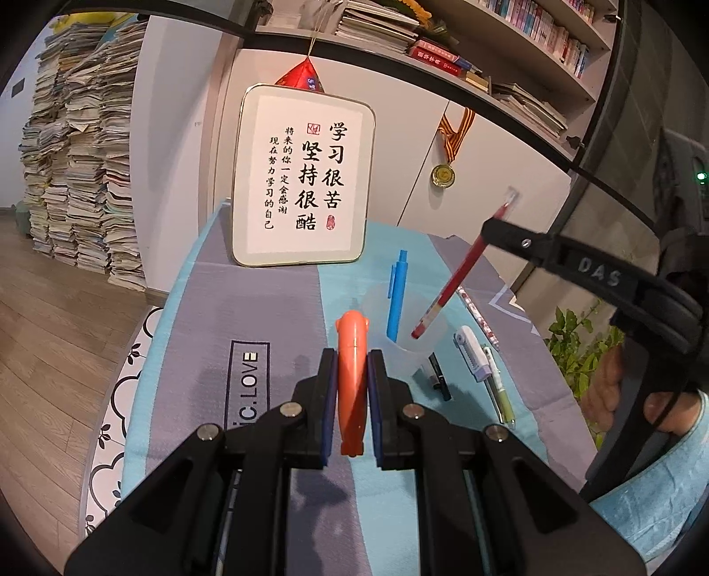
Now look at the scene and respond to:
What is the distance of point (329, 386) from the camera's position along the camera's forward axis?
94mm

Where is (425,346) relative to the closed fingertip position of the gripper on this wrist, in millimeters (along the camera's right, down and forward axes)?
(60, 14, 93)

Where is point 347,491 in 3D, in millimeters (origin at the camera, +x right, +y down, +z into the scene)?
(-7, 160, 172)

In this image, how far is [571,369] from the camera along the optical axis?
55.8 centimetres

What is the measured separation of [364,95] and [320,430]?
649 millimetres

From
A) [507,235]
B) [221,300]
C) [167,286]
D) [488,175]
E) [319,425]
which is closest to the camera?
[319,425]

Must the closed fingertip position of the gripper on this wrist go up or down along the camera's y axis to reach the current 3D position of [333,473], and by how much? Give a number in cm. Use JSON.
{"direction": "down", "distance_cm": 11.3}

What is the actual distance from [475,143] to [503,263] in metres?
0.45

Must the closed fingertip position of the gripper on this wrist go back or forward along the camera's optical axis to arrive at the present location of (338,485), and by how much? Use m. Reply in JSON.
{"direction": "forward", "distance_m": 0.044}

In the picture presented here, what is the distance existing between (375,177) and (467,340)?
0.48 metres

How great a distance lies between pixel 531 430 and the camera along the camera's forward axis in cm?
25.8

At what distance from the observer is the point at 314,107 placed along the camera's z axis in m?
0.30

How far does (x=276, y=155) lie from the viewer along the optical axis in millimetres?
301

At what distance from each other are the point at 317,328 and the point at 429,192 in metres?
0.55

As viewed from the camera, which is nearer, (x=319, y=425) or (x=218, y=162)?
(x=319, y=425)

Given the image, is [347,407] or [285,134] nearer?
[347,407]

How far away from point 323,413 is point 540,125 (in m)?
1.03

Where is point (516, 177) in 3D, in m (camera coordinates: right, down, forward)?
(0.474, -0.331, 0.649)

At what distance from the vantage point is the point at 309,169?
12.93 inches

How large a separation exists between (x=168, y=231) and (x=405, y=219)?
2.216 ft

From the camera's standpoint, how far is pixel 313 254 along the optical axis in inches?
14.61

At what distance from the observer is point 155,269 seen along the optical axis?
70.0 cm

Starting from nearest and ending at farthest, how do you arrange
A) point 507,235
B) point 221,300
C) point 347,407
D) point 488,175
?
1. point 347,407
2. point 507,235
3. point 221,300
4. point 488,175

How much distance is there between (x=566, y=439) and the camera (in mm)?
252

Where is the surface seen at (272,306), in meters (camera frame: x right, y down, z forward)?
(-0.094, 0.019, 0.298)

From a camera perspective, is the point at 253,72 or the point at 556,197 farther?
the point at 556,197

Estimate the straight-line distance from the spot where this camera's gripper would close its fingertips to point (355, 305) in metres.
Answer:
0.21
